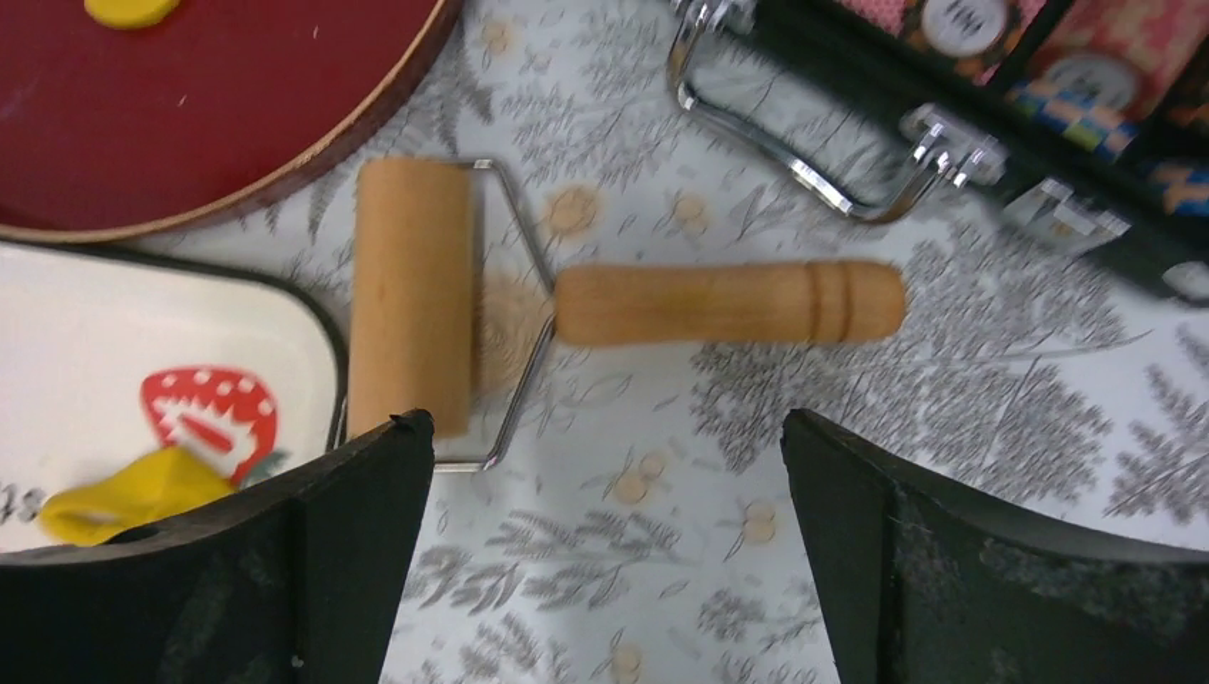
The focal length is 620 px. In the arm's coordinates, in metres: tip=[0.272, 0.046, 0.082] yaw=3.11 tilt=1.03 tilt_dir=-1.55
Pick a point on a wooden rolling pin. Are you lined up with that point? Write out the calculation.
Wooden rolling pin: pixel (829, 299)
Spot straight below the gripper: (626, 430)
Error right in the image ≈ 0.067 m
Error up in the image ≈ 0.041 m
Image right, in the arm's axes = (cos(yaw), sin(yaw)) = (cos(3.11), sin(3.11)) = (-1.000, 0.032)
Image up, in the arm's axes = (-sin(yaw), cos(yaw)) = (-0.032, -1.000)
Move = error right · image right + error up · image up = 0.067 · (-1.000, 0.032) + 0.041 · (-0.032, -1.000) = (-0.068, -0.039) m
Target = tip + move = (0.272, 0.046) + (-0.068, -0.039) = (0.204, 0.007) m
Length of the move = √((-0.068)² + (-0.039)²) = 0.078 m
Lined up (within 0.02 m)? 0.078 ≥ 0.02, so no
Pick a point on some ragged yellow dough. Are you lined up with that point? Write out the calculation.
Ragged yellow dough: pixel (166, 483)
Spot straight below the gripper: (626, 430)
Error right in the image ≈ -0.171 m
Error up in the image ≈ -0.019 m
Image right, in the arm's axes = (cos(yaw), sin(yaw)) = (cos(3.11), sin(3.11)) = (-1.000, 0.032)
Image up, in the arm's axes = (-sin(yaw), cos(yaw)) = (-0.032, -1.000)
Move = error right · image right + error up · image up = -0.171 · (-1.000, 0.032) + (-0.019) · (-0.032, -1.000) = (0.172, 0.014) m
Target = tip + move = (0.272, 0.046) + (0.172, 0.014) = (0.444, 0.060) m
Length of the move = √(0.172² + 0.014²) = 0.173 m
Lined up (within 0.02 m)? 0.173 ≥ 0.02, so no
